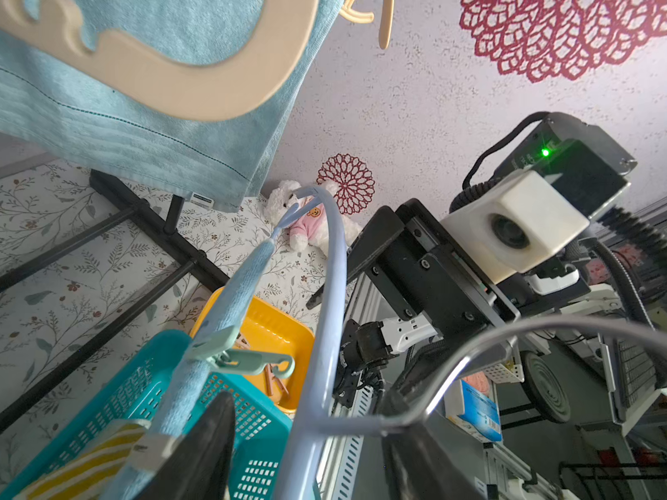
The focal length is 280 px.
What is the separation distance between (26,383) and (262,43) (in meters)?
0.53

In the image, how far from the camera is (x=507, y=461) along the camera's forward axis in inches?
31.31

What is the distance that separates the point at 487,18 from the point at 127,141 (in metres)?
0.65

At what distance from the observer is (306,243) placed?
2.475ft

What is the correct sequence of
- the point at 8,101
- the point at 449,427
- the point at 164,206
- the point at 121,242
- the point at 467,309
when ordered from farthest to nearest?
the point at 164,206, the point at 121,242, the point at 8,101, the point at 467,309, the point at 449,427

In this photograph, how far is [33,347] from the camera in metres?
0.37

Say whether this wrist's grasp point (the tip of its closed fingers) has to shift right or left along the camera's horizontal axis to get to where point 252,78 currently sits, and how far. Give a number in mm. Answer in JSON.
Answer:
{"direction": "left", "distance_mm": 20}

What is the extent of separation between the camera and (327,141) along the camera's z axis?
743mm

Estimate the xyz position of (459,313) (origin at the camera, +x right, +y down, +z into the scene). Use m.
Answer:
(0.079, 0.038, 0.184)

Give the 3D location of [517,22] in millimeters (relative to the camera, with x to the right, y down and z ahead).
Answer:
(337, -393, 541)

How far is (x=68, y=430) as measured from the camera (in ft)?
0.93

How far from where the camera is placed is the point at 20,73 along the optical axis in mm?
246

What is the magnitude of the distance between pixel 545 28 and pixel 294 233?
2.079 feet

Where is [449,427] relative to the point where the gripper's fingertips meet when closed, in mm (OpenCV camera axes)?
(39, -4, -16)

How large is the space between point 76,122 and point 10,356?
0.33 meters

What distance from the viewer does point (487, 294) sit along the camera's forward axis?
18.2cm

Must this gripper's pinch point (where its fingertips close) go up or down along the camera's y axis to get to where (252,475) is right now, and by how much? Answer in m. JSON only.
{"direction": "down", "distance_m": 0.270}

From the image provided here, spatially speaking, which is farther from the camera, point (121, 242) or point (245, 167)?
point (121, 242)

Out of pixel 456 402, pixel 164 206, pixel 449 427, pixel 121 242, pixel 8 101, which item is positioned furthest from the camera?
pixel 456 402

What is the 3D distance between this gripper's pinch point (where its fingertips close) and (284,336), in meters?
0.53

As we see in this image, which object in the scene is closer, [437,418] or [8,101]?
[437,418]

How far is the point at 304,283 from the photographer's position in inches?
28.52

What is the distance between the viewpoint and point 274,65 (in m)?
0.09

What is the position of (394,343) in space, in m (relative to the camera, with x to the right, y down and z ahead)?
(0.116, 0.170, 0.557)

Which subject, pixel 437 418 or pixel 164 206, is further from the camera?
pixel 164 206

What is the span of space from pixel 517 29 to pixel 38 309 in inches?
36.75

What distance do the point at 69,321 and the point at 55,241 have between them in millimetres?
143
